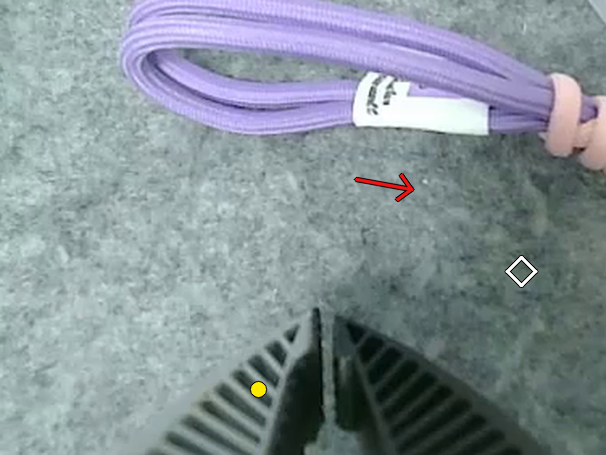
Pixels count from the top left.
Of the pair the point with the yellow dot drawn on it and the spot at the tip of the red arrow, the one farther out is the spot at the tip of the red arrow.
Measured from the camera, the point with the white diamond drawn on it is 154 millimetres away.
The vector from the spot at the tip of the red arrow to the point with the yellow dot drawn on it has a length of 66 millimetres.
